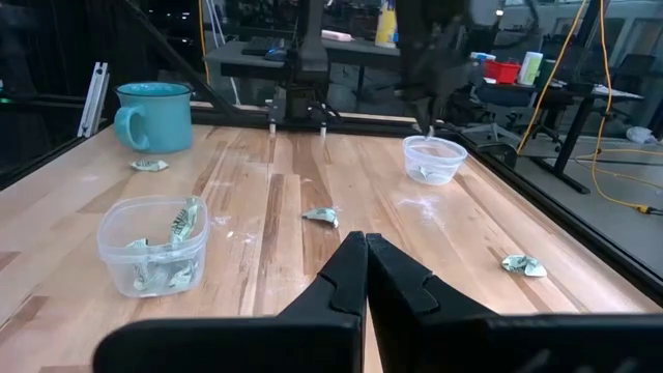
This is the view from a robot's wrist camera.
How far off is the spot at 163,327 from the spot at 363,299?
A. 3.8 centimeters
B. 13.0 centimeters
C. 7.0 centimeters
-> A
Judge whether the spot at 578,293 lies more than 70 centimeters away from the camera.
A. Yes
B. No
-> B
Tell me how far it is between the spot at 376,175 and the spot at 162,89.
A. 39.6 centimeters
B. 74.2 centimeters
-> A
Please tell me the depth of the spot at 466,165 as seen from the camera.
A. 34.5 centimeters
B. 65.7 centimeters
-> B
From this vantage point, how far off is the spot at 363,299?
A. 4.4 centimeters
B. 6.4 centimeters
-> B
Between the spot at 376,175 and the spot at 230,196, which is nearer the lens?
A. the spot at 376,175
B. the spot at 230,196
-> B
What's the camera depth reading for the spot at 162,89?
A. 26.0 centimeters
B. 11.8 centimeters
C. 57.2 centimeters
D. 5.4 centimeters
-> C
